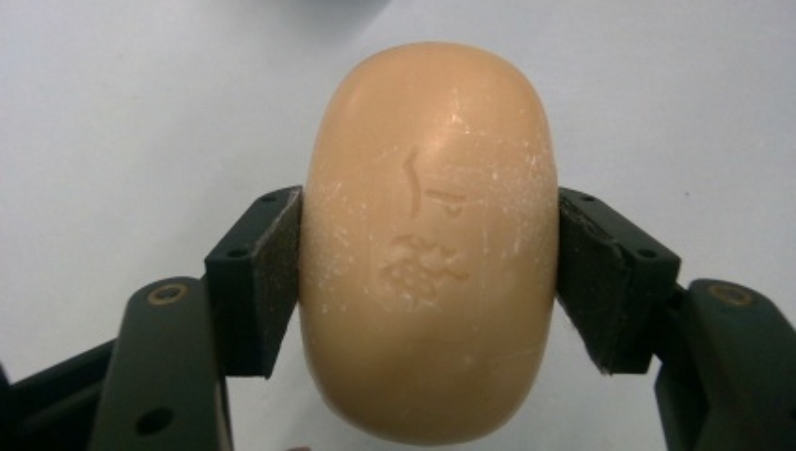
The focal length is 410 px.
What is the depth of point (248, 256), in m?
0.071
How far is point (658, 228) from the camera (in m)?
0.171
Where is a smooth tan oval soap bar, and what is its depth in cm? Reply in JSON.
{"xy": [428, 220], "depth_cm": 7.9}
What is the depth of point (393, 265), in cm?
8.0
